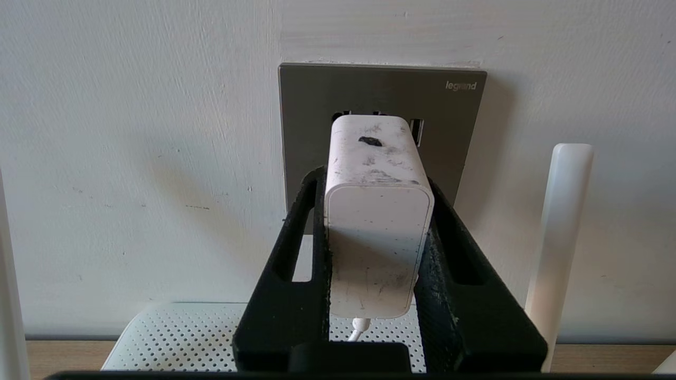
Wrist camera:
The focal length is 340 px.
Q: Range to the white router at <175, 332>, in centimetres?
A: 20.7 cm
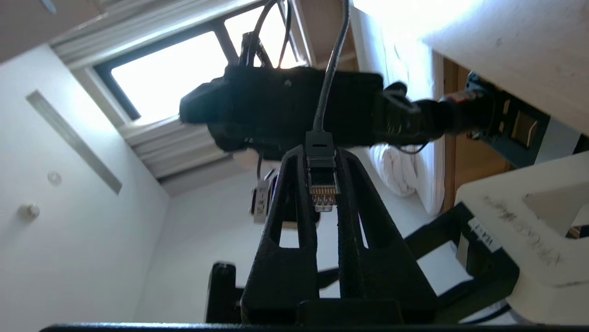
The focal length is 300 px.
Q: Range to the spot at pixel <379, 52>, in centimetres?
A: 215.3 cm
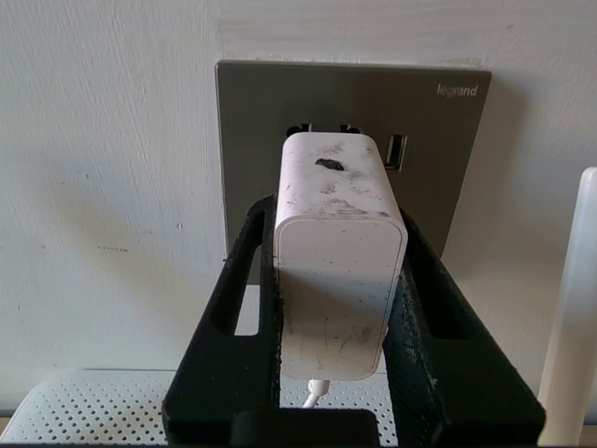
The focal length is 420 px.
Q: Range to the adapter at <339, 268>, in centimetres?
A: 9.7 cm
